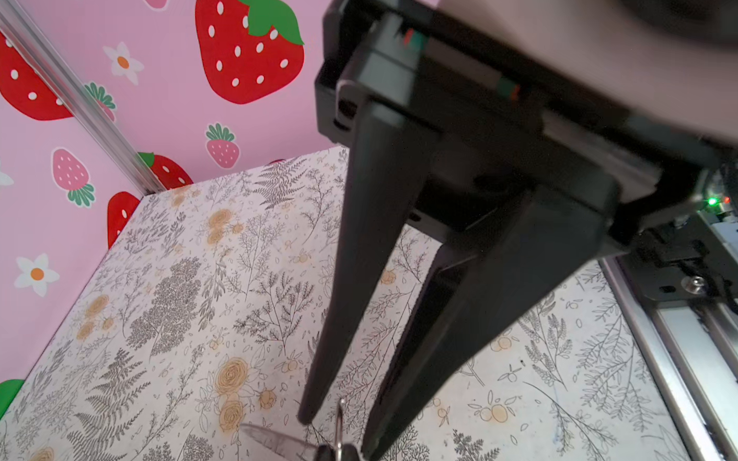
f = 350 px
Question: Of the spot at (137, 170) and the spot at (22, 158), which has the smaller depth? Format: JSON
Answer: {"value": "spot at (22, 158)"}

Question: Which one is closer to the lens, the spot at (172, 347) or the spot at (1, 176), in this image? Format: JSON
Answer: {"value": "spot at (172, 347)"}

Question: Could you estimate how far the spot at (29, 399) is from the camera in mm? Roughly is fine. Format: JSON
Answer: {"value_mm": 405}

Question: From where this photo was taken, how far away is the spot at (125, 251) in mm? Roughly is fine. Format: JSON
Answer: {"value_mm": 575}

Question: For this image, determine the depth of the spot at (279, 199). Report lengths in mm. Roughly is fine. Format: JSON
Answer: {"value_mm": 554}

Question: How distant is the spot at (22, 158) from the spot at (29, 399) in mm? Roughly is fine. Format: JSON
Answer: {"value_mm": 350}

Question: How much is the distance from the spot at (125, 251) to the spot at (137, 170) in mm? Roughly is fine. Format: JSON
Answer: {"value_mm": 209}

